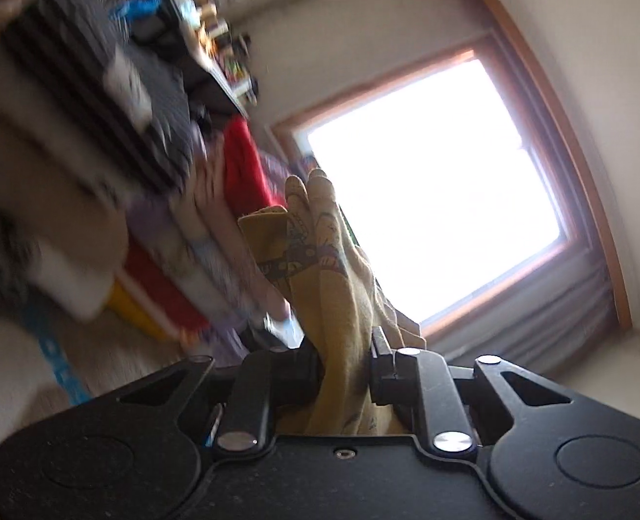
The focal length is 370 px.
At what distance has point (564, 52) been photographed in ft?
4.97

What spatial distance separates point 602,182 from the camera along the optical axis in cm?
178.1

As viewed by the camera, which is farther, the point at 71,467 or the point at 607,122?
the point at 607,122

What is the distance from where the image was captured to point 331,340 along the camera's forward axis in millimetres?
108

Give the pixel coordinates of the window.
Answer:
[442,189]

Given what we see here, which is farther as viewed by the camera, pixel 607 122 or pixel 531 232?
pixel 531 232

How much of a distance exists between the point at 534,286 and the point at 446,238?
2.239ft

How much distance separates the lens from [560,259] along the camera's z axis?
2045 millimetres

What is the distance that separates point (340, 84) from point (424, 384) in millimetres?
2122

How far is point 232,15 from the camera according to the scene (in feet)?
5.85

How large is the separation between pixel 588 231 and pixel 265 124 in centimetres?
221.9

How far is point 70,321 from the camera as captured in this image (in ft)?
1.13

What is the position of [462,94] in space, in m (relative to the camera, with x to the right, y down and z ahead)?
(0.884, -1.043, 2.011)

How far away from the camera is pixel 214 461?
0.191 feet

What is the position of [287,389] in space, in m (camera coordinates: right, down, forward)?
(-0.009, 0.036, 0.097)

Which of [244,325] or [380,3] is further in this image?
[380,3]

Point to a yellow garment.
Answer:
(339, 292)

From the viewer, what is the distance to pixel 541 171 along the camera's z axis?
2.06 meters

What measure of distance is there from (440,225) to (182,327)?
1872mm
